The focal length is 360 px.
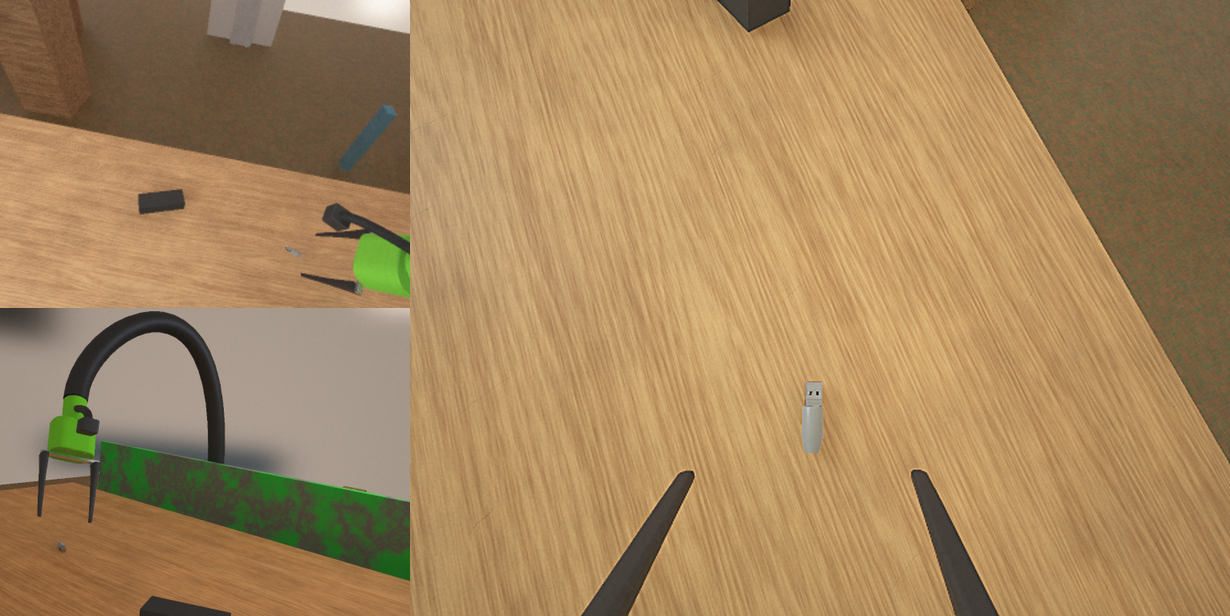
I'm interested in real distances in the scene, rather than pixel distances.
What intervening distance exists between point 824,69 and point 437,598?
1.101 ft

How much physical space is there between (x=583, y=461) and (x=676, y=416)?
43 mm

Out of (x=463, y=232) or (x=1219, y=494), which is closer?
(x=463, y=232)

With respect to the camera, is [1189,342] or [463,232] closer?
[463,232]

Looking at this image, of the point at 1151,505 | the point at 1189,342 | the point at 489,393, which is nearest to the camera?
the point at 489,393

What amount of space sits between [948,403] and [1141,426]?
0.411ft

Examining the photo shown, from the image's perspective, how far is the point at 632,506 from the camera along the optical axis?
164mm

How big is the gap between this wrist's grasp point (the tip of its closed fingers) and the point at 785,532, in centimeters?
5.6

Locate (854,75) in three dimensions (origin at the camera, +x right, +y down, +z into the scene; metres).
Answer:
(0.024, -0.160, 0.252)

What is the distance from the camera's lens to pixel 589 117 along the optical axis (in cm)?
21.0

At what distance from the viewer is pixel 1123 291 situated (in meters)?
0.244

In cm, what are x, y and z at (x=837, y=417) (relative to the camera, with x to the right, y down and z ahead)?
(0.9, 5.7, 19.0)

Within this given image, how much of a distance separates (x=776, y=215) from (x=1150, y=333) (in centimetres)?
25.3

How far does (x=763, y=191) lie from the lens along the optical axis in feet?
0.712

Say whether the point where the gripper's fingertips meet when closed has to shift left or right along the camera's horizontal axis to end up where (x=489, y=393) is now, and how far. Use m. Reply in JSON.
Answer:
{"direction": "left", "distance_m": 0.144}

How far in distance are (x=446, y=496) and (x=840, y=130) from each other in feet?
0.900

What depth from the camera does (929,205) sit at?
23.5 centimetres

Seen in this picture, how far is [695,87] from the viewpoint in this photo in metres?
0.228

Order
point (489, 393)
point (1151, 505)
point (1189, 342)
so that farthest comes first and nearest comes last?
point (1189, 342)
point (1151, 505)
point (489, 393)

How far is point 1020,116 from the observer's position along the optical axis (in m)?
0.270

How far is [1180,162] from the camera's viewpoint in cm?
167.6

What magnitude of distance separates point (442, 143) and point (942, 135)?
0.292 m

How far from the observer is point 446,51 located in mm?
206

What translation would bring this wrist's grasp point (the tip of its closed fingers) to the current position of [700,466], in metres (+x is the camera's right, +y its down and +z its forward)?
(-0.050, 0.012, 0.036)

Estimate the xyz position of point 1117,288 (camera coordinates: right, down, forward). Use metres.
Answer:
(0.199, -0.013, 0.244)

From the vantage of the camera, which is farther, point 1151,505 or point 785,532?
point 1151,505

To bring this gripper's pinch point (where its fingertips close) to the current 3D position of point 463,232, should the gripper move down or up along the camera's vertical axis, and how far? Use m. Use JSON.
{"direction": "up", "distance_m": 0.100}
